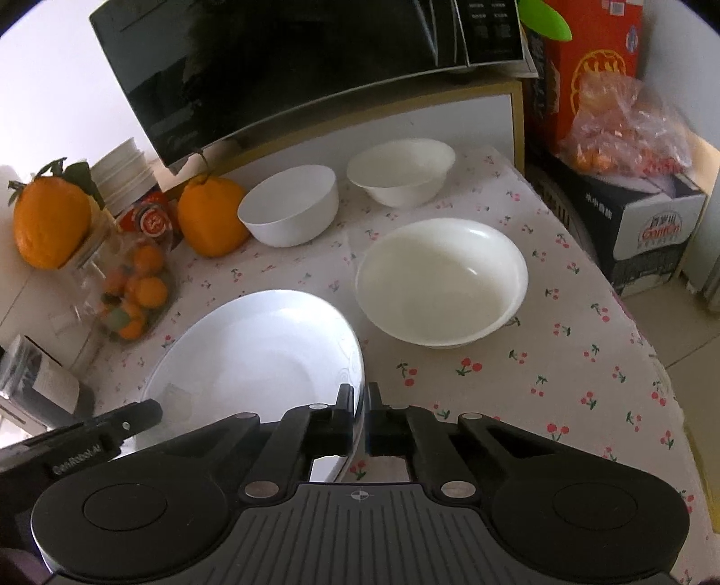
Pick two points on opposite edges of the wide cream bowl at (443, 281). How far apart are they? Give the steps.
Actual size ~ 11.6 cm
Edge pixels: (354, 283), (528, 283)
Size in pixels = 528 - 354 = 174 px
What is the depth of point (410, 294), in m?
0.268
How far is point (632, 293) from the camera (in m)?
0.517
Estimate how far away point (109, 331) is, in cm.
35.4
